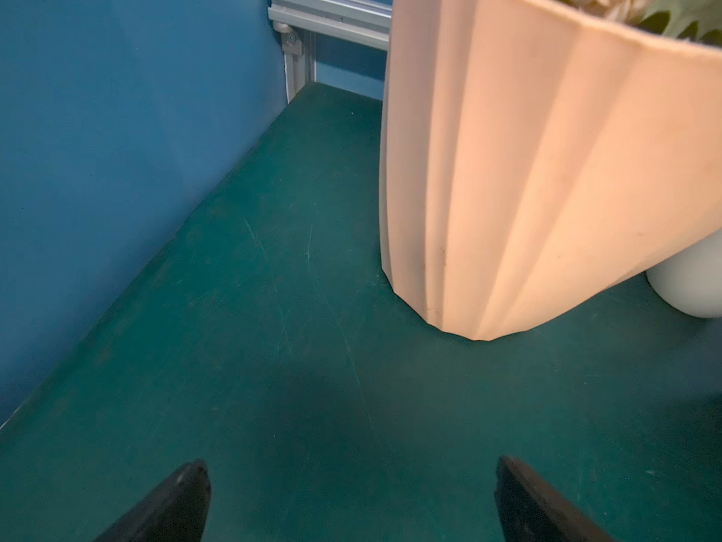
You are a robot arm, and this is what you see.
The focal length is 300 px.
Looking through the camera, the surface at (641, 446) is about 201 mm away.
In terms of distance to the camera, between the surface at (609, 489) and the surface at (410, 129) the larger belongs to the surface at (609, 489).
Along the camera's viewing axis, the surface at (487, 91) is 102 mm out.
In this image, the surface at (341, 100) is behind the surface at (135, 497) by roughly 242 mm.
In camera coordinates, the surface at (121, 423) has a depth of 170 mm.
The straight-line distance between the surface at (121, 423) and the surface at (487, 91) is 239 mm.
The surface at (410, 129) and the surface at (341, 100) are 295 mm apart.
